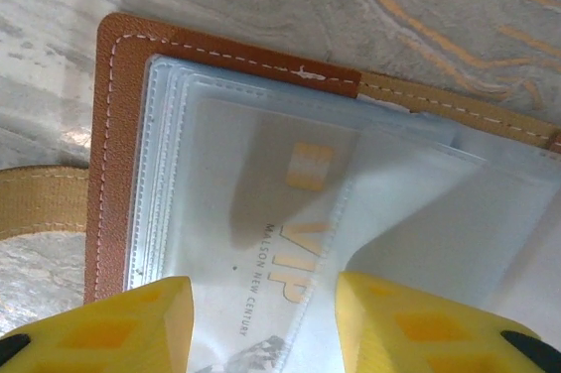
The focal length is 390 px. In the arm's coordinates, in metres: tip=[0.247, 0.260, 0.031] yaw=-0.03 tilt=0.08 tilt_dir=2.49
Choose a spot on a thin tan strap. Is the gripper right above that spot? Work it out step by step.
Thin tan strap: pixel (11, 206)
Where the gripper would land: (266, 274)
Error right in the picture ≈ -0.068 m
Error up in the picture ≈ 0.016 m
Picture right, in the arm's axes = (cos(yaw), sin(yaw)) = (cos(-0.03), sin(-0.03)) = (1.000, -0.030)
Picture up, in the arm's axes = (-sin(yaw), cos(yaw)) = (0.030, 1.000)
Move = error right × picture right + error up × picture up = -0.068 × (1.000, -0.030) + 0.016 × (0.030, 1.000) = (-0.068, 0.018) m
New position = tip + move = (0.247, 0.260) + (-0.068, 0.018) = (0.179, 0.278) m
Length of the move = √((-0.068)² + 0.018²) = 0.070 m
Lined up (within 0.02 m)? 0.070 ≥ 0.02, so no
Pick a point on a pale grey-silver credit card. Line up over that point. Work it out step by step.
Pale grey-silver credit card: pixel (279, 236)
Where the gripper would land: (266, 274)
Error right in the picture ≈ 0.004 m
Error up in the picture ≈ 0.011 m
Picture right, in the arm's axes = (cos(yaw), sin(yaw)) = (cos(-0.03), sin(-0.03)) = (1.000, -0.030)
Picture up, in the arm's axes = (-sin(yaw), cos(yaw)) = (0.030, 1.000)
Move = error right × picture right + error up × picture up = 0.004 × (1.000, -0.030) + 0.011 × (0.030, 1.000) = (0.004, 0.011) m
New position = tip + move = (0.247, 0.260) + (0.004, 0.011) = (0.251, 0.271) m
Length of the move = √(0.004² + 0.011²) = 0.012 m
Already lined up (within 0.02 m)? 0.012 < 0.02, so yes
